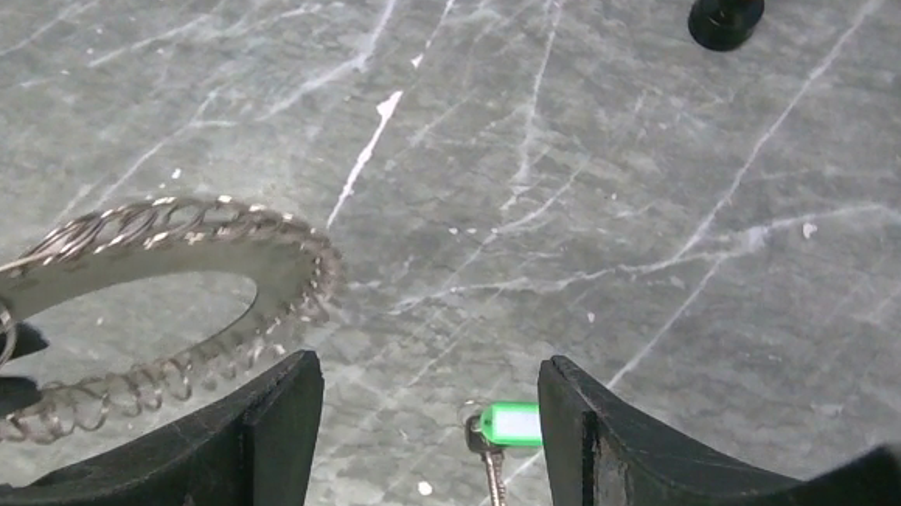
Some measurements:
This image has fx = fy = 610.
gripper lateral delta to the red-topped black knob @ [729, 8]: Right 6.6 inches.
